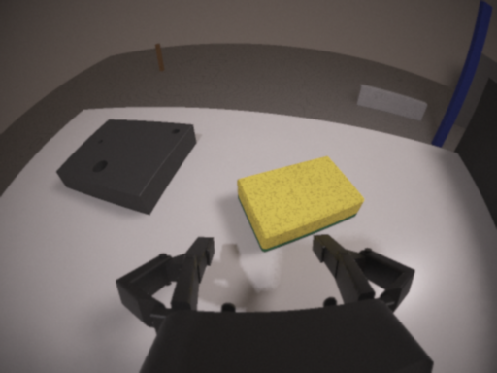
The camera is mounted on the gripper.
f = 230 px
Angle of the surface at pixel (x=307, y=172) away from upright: 90 deg
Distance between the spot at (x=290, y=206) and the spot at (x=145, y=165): 155 millimetres
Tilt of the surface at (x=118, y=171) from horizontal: 0 deg
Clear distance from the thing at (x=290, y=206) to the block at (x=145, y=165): 82 millimetres
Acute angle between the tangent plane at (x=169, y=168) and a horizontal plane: 90 deg
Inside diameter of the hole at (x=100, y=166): 21 millimetres
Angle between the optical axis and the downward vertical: 43 deg
